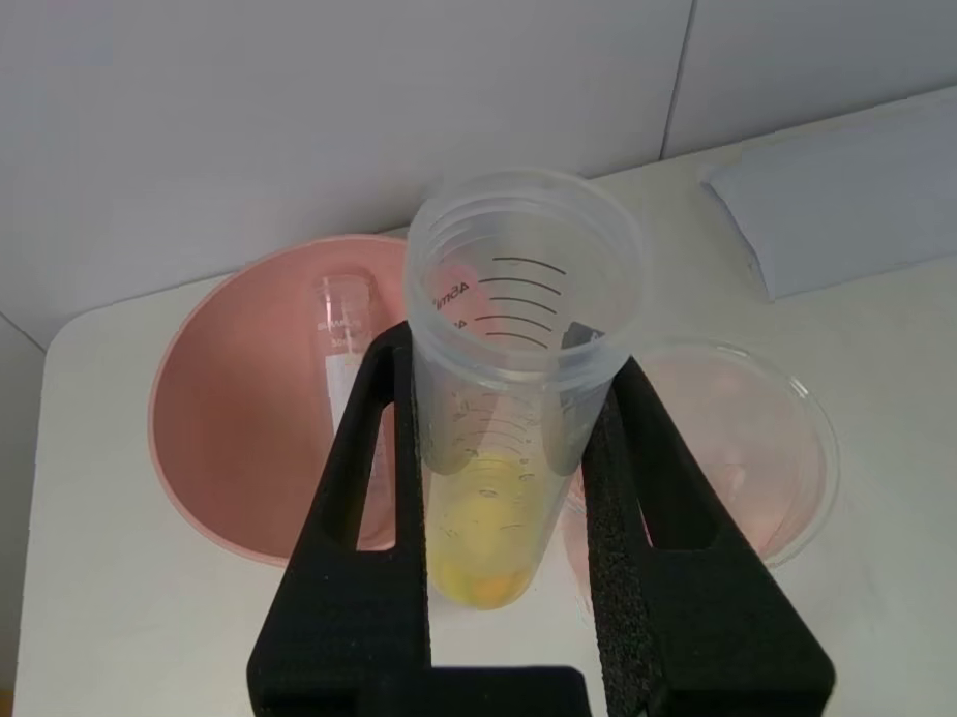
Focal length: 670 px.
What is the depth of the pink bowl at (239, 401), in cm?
29.1
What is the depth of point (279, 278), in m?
0.311
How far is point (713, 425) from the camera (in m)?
0.244
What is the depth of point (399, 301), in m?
0.324
